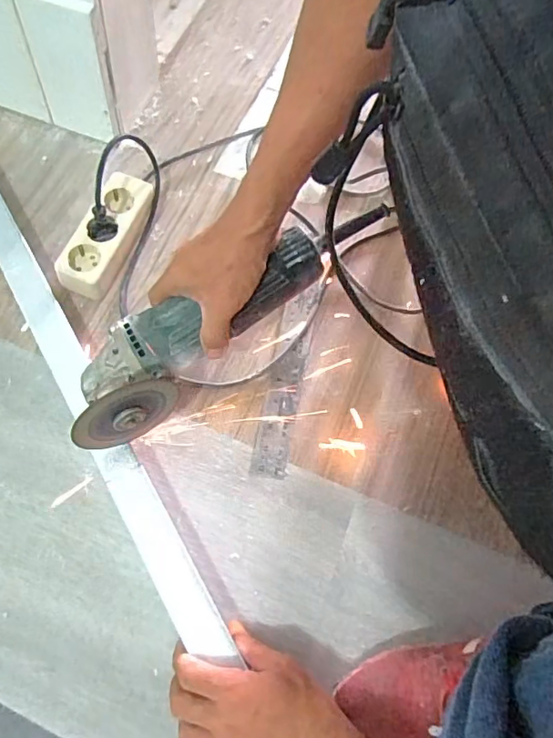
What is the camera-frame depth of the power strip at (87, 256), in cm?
61.1
